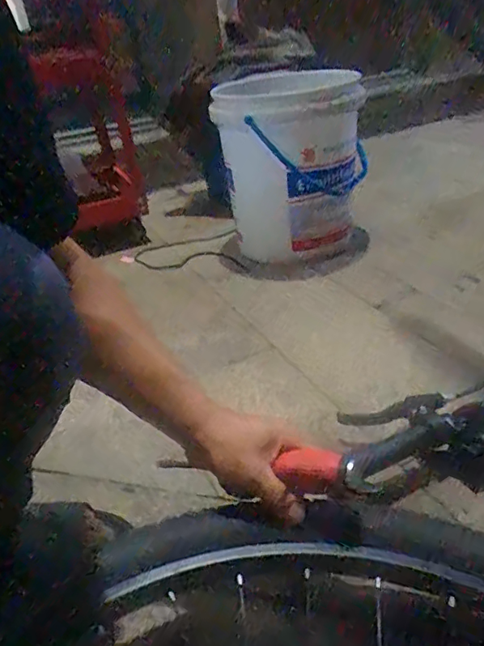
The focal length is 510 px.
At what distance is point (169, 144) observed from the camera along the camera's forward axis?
1.354 metres

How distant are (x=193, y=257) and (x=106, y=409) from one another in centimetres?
53.2

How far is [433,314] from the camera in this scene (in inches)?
39.23

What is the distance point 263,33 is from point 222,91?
0.859 ft

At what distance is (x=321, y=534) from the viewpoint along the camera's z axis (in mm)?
420

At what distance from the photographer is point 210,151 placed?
1.130m

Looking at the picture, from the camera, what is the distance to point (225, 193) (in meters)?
1.159

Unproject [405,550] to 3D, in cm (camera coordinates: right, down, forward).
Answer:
(13.0, 18.1, 40.9)

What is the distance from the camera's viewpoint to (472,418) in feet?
1.882

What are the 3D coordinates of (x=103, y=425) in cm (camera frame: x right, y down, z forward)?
(-18.9, 13.9, 70.0)

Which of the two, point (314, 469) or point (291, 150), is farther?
point (291, 150)

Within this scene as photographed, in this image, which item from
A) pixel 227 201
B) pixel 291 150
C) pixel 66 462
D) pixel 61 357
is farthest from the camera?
pixel 227 201

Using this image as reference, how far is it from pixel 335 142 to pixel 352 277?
0.854 ft

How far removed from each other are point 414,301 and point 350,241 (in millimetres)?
173

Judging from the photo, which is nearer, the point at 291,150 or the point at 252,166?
the point at 291,150

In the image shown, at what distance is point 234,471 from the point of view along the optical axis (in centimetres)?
42.9

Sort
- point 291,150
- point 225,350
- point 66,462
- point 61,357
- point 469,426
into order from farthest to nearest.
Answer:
point 291,150 > point 225,350 > point 66,462 > point 469,426 > point 61,357

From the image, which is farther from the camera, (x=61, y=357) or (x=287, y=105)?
(x=287, y=105)

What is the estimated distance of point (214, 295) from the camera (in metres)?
0.950

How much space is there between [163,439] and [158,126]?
3.096ft

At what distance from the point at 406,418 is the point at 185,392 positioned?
29.7cm

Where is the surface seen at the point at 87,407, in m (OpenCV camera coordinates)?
(-0.217, 0.119, 0.721)

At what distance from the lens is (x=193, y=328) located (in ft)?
2.975
